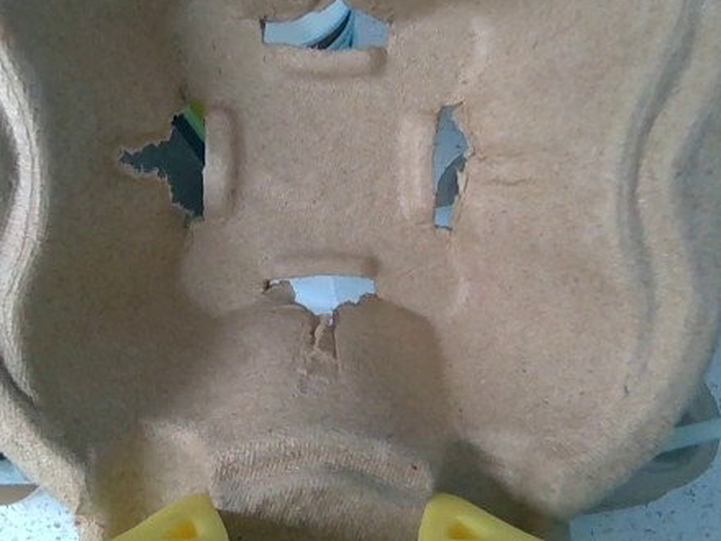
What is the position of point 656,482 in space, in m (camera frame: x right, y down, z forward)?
(0.140, 0.101, 0.307)

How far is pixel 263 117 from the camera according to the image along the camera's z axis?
4.38 inches

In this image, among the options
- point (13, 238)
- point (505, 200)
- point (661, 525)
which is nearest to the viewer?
point (13, 238)

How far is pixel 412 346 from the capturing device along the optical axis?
10.9 cm

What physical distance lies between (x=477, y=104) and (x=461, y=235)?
0.022 metres

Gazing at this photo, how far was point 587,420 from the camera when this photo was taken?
8.8 centimetres

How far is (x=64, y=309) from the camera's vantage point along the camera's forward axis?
0.086 meters

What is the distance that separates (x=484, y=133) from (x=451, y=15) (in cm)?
1.9

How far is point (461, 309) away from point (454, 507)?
0.125ft

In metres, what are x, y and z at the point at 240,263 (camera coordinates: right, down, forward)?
(-0.022, -0.001, 0.115)

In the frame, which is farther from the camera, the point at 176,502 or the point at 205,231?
the point at 205,231

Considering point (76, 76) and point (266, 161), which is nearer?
point (76, 76)

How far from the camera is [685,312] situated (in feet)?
0.274

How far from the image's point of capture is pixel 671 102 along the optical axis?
8.1 centimetres

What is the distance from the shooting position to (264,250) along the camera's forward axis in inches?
4.55

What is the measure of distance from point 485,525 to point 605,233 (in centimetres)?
4.1

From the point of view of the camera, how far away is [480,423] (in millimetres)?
97

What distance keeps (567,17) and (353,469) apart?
6.8cm

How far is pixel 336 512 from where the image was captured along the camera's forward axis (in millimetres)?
85

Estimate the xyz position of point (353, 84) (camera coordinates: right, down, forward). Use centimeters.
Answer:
(-0.1, -3.2, 11.1)

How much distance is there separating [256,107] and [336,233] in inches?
1.02

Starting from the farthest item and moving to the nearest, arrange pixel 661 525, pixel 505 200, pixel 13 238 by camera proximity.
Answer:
pixel 661 525 → pixel 505 200 → pixel 13 238

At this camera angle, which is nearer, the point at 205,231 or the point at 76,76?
the point at 76,76
